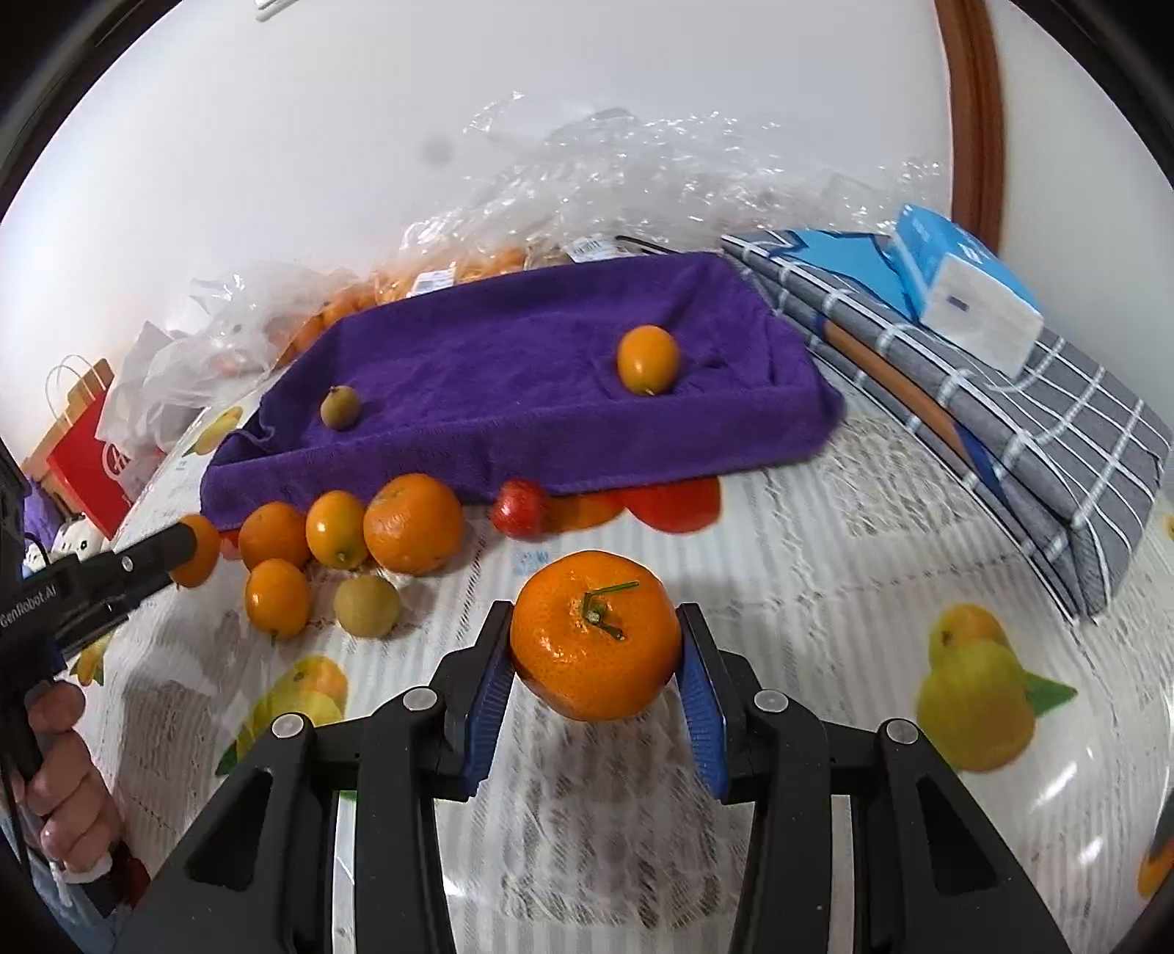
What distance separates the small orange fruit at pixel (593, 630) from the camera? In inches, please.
3.6 inches
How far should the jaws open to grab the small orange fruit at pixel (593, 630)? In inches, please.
1.6 inches
